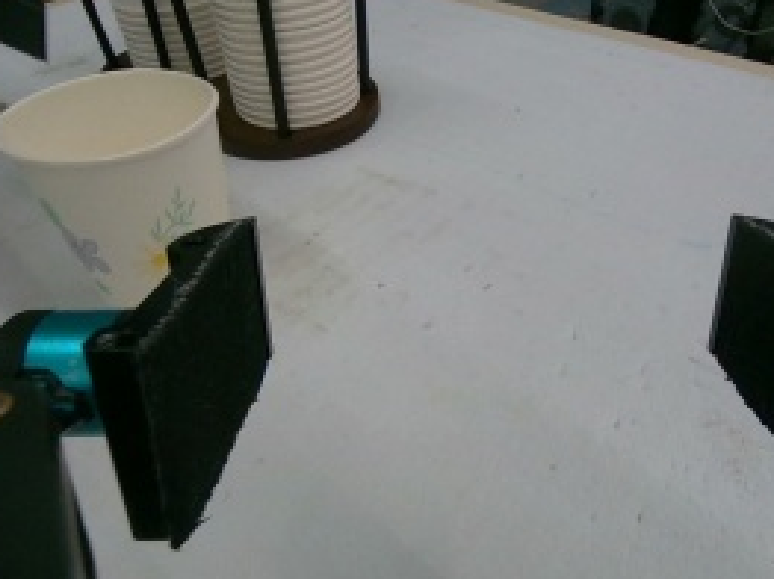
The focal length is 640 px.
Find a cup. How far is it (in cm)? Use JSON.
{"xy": [116, 172], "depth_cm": 19.7}
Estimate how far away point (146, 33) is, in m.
0.382
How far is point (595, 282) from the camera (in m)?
0.267
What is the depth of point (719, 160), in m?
0.337
